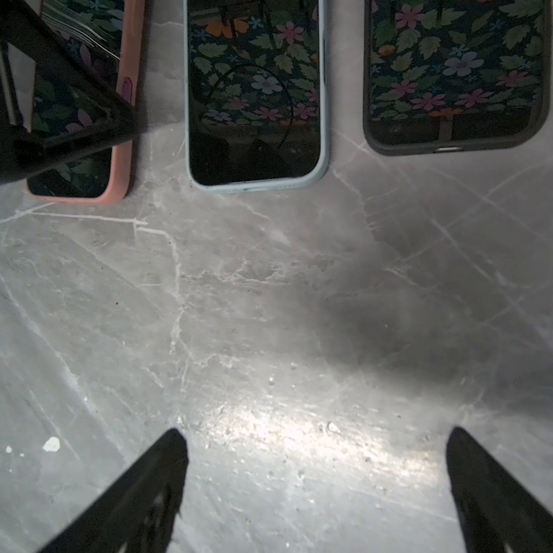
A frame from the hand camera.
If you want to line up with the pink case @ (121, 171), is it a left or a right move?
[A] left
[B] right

[A] left

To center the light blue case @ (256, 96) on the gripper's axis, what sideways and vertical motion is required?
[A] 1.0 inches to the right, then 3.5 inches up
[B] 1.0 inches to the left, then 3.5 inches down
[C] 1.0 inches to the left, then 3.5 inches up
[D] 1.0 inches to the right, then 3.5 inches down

[C] 1.0 inches to the left, then 3.5 inches up

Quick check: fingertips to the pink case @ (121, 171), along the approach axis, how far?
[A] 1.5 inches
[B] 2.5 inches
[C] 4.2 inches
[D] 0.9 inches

[C] 4.2 inches

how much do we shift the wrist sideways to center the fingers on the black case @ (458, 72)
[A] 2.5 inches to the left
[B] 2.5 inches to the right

[B] 2.5 inches to the right

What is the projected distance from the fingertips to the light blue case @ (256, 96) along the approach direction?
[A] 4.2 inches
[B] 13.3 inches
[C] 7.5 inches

[A] 4.2 inches

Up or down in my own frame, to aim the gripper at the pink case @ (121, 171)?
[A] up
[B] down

[A] up

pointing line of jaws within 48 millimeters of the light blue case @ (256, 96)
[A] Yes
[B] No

[B] No

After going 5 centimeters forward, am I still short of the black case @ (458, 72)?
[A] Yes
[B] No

[A] Yes

